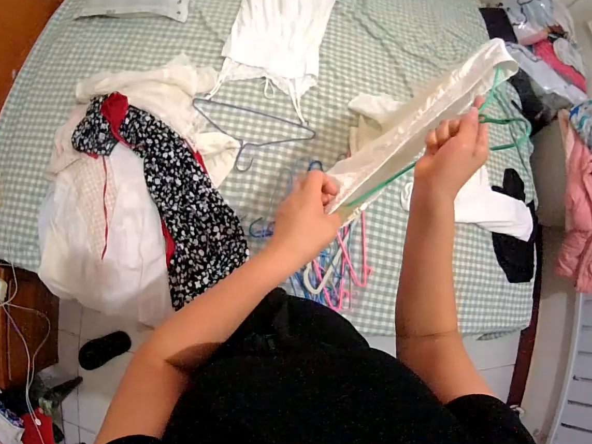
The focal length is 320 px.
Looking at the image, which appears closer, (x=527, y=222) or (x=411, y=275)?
(x=411, y=275)

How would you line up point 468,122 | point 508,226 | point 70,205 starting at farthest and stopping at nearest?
point 508,226 > point 70,205 > point 468,122

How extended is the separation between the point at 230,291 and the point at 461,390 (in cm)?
28.7

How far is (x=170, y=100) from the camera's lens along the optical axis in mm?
802

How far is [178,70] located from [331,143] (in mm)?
526

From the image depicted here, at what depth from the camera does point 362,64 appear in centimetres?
104.5

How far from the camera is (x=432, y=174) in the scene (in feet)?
1.090

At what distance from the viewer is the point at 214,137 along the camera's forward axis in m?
0.857

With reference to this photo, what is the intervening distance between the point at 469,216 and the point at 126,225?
1.065 m

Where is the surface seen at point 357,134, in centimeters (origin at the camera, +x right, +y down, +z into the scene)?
(19.5, -27.3, 96.2)

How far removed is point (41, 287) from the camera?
1.122m

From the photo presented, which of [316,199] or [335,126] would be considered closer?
[316,199]

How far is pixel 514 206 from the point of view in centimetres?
99.6

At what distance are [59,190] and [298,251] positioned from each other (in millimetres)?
745

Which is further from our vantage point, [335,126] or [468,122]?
[335,126]

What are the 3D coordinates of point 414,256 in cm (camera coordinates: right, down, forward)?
(14.5, 4.3, 37.2)

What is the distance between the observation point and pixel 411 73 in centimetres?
104.9

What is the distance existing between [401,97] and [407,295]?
85.2 centimetres

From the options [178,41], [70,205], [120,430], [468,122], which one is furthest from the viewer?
[178,41]

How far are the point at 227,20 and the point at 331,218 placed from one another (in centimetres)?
96.0

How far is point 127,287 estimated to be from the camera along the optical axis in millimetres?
757

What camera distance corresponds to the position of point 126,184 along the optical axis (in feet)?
2.439

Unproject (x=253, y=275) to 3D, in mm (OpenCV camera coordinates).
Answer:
(-49, 63, 365)
